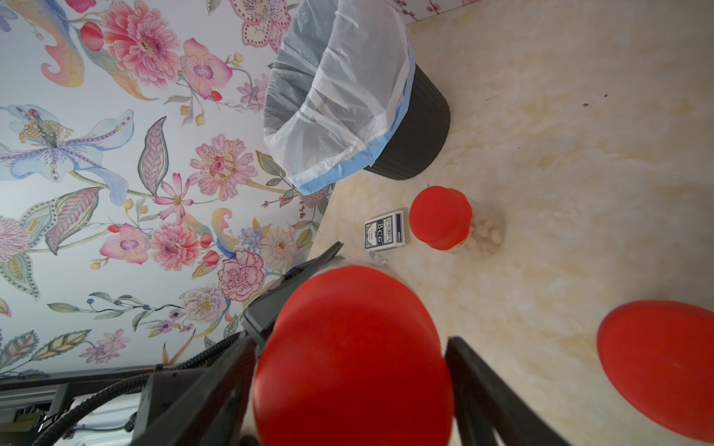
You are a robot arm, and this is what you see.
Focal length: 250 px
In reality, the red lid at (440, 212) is 0.07 metres wide.
